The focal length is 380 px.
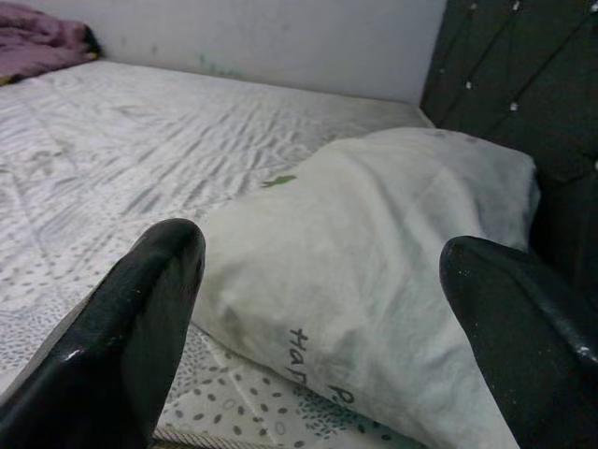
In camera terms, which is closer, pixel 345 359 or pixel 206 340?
pixel 345 359

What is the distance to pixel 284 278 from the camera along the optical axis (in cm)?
33.3

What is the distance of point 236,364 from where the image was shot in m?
0.389

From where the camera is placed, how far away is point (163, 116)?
1011 mm

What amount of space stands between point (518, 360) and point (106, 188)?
70.1cm

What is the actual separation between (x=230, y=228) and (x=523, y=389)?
0.340 m

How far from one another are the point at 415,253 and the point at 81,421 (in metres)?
0.298

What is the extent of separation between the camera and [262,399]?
0.359 meters

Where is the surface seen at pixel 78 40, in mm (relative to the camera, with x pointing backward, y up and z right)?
(-1391, 680, -823)

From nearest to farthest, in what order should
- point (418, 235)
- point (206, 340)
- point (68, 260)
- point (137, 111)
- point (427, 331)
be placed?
point (427, 331) → point (418, 235) → point (206, 340) → point (68, 260) → point (137, 111)

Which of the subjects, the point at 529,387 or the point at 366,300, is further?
the point at 366,300

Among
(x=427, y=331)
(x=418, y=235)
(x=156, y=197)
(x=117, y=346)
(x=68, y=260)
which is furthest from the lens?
(x=156, y=197)

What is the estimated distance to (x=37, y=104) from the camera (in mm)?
978

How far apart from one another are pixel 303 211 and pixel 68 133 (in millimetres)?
721

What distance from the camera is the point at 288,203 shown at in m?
0.403

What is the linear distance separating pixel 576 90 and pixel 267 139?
0.638m

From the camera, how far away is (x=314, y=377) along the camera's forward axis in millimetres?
319

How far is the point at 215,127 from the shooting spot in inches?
38.81

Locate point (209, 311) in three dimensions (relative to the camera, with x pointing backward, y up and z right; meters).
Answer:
(-0.377, -0.087, -0.091)

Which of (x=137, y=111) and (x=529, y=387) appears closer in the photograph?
(x=529, y=387)

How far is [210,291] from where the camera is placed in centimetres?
36.7

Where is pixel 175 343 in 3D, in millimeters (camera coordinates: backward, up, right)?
(-84, -27, -28)

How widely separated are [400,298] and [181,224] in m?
0.234
